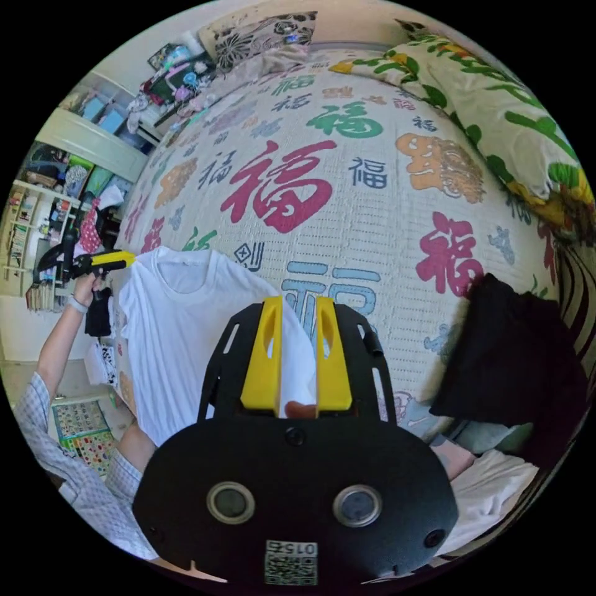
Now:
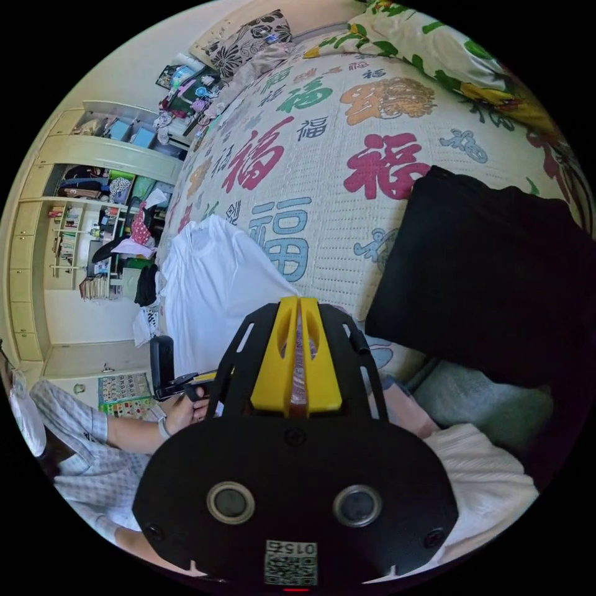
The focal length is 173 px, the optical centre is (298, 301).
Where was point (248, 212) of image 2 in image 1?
[279, 266]
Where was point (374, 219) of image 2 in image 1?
[442, 314]
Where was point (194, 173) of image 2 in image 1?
[166, 175]
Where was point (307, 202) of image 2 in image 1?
[374, 279]
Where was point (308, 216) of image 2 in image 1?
[377, 298]
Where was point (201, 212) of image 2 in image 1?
[182, 236]
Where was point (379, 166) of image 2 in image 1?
[447, 256]
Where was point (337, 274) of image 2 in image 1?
[407, 365]
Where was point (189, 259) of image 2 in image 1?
[166, 302]
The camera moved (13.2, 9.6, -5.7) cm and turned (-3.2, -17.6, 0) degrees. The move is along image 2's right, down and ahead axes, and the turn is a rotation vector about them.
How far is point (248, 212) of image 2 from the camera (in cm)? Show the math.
In image 1: (279, 266)
Lens distortion: too large to triangulate
Estimated depth ≈ 27.4 cm
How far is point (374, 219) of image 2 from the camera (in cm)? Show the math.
In image 1: (442, 314)
Lens distortion: too large to triangulate
Estimated depth ≈ 16.4 cm
